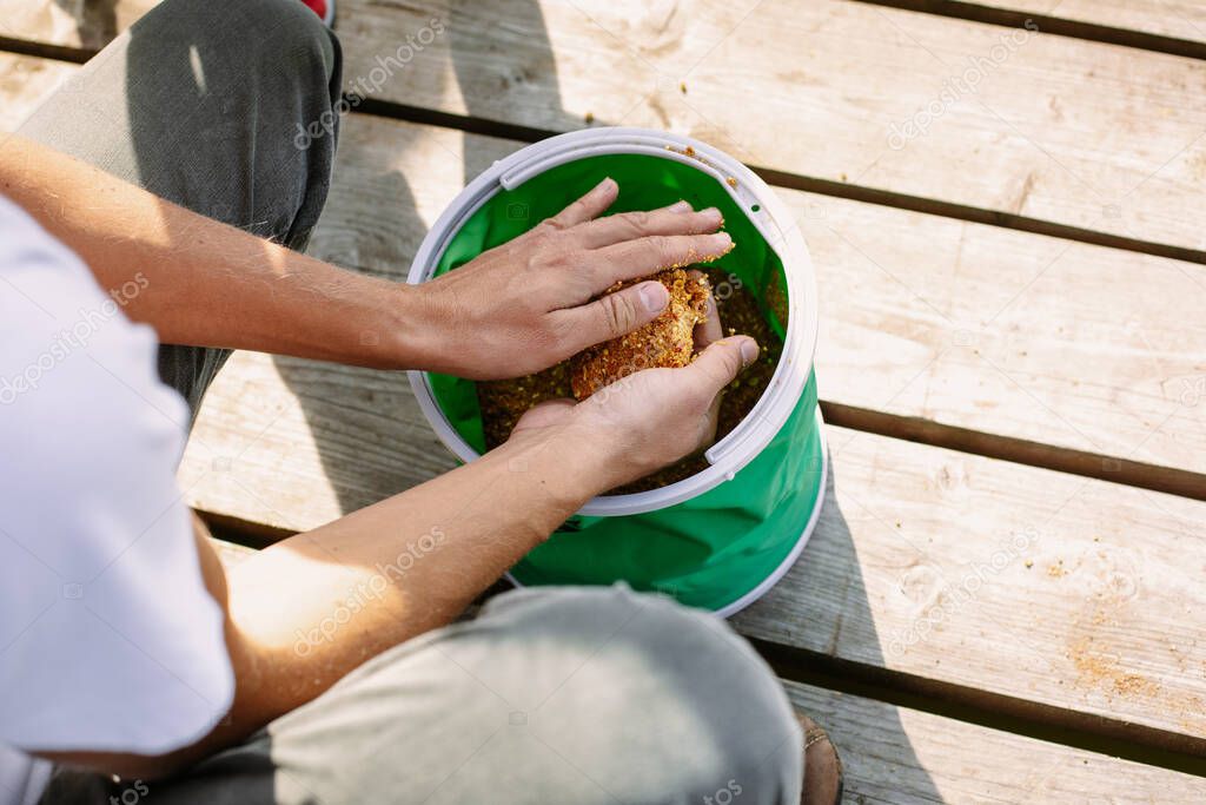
Q1. Say the depth of the white bucket rim near <761, 217>. Give it in mm.
A1. The photo places the white bucket rim near <761, 217> at a depth of 755 mm.

Q2. What does the white bucket rim near <761, 217> measure across? Give it in mm.
A2. Edge to edge, the white bucket rim near <761, 217> spans 253 mm.

